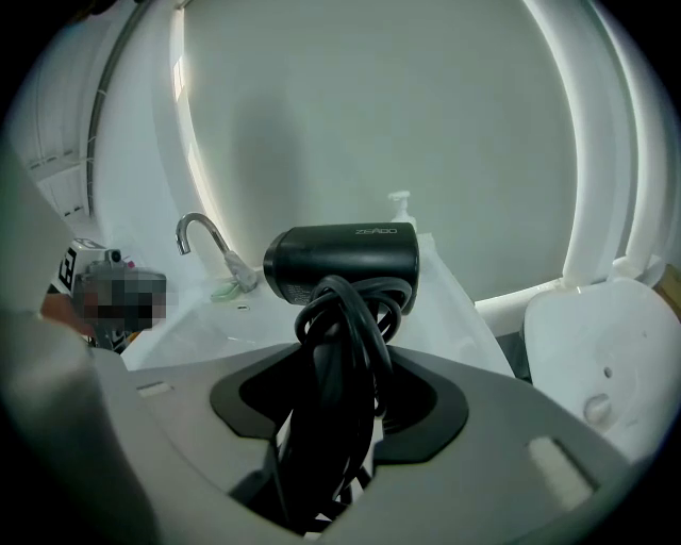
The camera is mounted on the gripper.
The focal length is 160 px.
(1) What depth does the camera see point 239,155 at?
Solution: Maybe 43.9 centimeters.
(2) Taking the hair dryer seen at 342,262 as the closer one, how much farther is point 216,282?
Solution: About 39.0 centimeters further away.
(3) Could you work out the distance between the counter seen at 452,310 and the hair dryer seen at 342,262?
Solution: 20.4 centimeters or so.
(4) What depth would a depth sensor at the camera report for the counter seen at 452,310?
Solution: Its depth is about 21.0 centimeters.
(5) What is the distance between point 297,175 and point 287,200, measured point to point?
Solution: It comes to 9.0 centimeters.
